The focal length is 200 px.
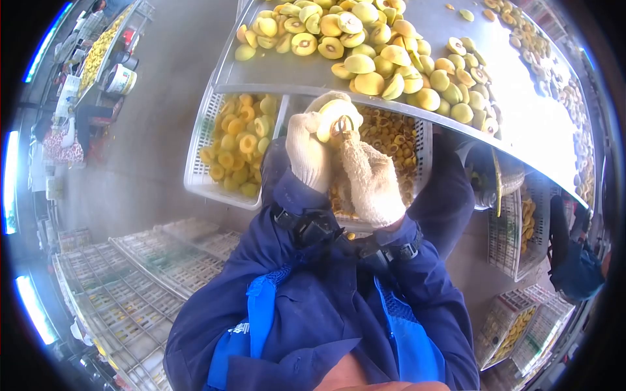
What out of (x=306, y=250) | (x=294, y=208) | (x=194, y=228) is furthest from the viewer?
(x=194, y=228)

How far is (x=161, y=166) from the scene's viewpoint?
107.8 centimetres

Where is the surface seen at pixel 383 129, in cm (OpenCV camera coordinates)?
(25.5, -22.5, 66.4)

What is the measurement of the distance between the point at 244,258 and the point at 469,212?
20.57 inches

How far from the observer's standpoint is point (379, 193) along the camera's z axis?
24.7 cm

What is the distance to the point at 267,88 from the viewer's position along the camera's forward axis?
0.44 metres

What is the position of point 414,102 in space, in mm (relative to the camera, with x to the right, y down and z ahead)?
(248, -219, 407)

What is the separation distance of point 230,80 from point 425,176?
0.66m

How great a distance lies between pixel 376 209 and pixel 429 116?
0.989 ft

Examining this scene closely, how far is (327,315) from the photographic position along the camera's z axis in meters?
0.23

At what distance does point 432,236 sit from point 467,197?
0.440ft

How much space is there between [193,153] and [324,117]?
2.107ft

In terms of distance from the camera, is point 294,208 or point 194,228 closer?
point 294,208

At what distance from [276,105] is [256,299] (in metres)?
0.65

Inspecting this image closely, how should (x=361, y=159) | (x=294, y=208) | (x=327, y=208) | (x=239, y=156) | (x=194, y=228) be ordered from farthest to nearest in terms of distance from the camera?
(x=194, y=228), (x=239, y=156), (x=327, y=208), (x=294, y=208), (x=361, y=159)

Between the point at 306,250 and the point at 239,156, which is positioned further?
the point at 239,156

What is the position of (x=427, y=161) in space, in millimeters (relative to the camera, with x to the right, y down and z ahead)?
(361, -97, 553)

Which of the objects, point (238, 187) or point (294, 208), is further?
point (238, 187)

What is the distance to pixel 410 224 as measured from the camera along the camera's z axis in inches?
10.44

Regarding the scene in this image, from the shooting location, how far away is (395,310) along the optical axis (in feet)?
0.79

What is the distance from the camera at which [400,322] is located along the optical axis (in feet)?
0.70

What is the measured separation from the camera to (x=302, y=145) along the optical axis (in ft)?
0.81

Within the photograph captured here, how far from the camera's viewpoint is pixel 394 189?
0.879ft
